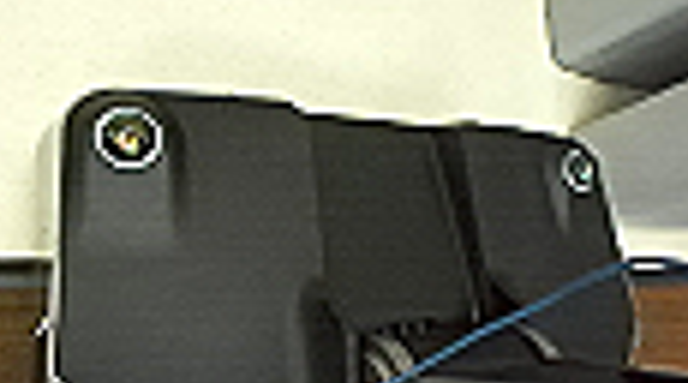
Question: Compute the depth of point (463,218) in camera coordinates. No need to be exact.
Answer: Relative to the camera, point (463,218) sits at a depth of 62 centimeters.

Question: Can you measure point (254,356) to point (463,218)? No need to be exact.
Answer: distance from point (254,356) to point (463,218) is roughly 29 centimeters

Question: Give me the depth of point (385,368). No need to be exact.
Answer: Point (385,368) lies at roughly 42 centimeters from the camera.

Question: Point (194,80) or point (158,158), farther from camera?
Answer: Depth comparison of point (194,80) and point (158,158): the farther is point (194,80).

Question: At what distance from the camera does point (182,170) appear? No need to be exact.
Answer: Looking through the camera, point (182,170) is about 49 centimeters away.

Question: Compute the depth of point (254,356) in camera coordinates. No need to be exact.
Answer: The picture puts point (254,356) at a depth of 46 centimeters.

Question: dist point (158,158) to point (194,80)? No need to be exact.
Answer: A straight line from point (158,158) to point (194,80) would be 36 centimeters long.

Question: Camera distance of point (164,230)? No need to be exact.
Answer: Point (164,230) appears at a camera distance of 47 centimeters.

